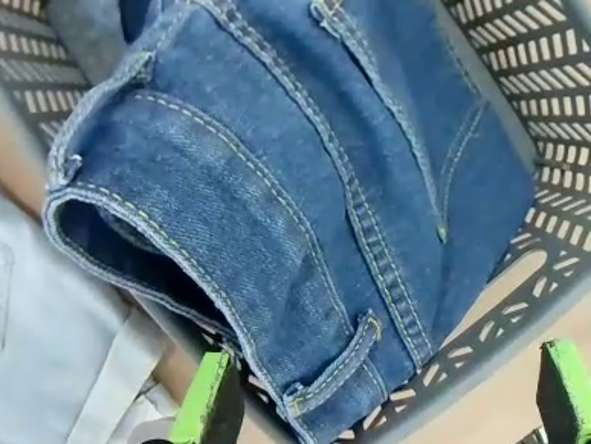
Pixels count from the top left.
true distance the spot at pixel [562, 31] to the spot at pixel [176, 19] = 170 mm.
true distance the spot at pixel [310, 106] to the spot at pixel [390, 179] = 51 mm.
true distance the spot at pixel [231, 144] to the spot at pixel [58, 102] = 124 mm.
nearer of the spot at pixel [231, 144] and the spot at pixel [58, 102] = The spot at pixel [231, 144].
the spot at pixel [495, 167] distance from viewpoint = 305 mm.
